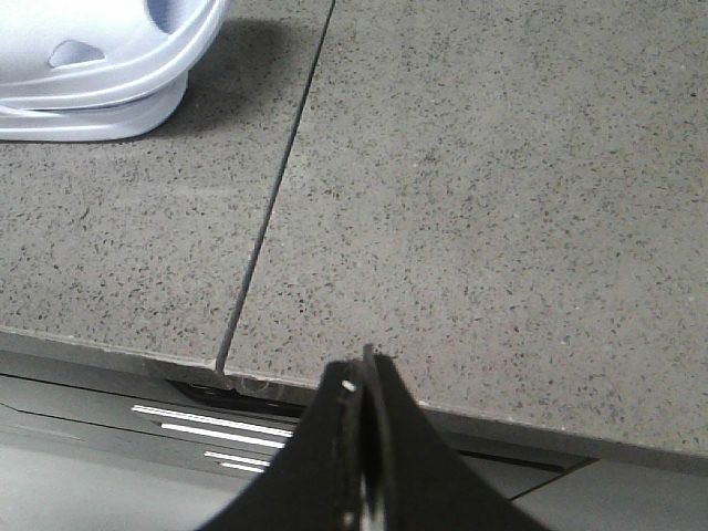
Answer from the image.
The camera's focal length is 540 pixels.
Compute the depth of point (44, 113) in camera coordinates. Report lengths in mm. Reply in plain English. Estimated at 318 millimeters.
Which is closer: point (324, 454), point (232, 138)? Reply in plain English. Point (324, 454) sits closer.
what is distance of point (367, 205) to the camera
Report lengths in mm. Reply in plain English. Close to 306 millimeters.
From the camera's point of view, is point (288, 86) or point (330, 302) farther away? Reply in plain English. I'd go with point (288, 86).
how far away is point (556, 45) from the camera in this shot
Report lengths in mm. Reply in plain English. Its depth is about 363 millimeters.
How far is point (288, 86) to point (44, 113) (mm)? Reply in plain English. Straight line: 144 millimeters.
